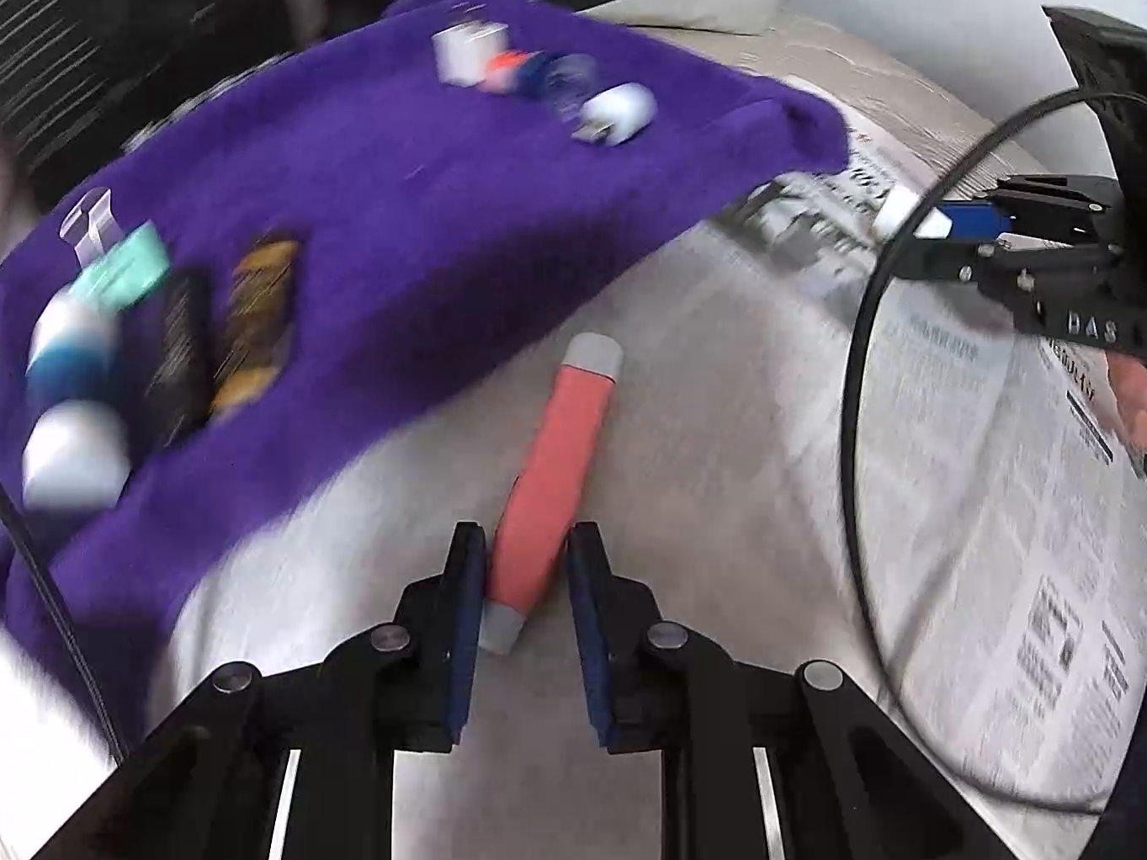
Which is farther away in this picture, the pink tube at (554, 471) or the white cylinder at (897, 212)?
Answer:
white cylinder
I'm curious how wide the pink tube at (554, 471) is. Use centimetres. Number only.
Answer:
1.7
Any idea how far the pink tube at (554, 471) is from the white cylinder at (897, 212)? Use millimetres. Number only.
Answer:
178
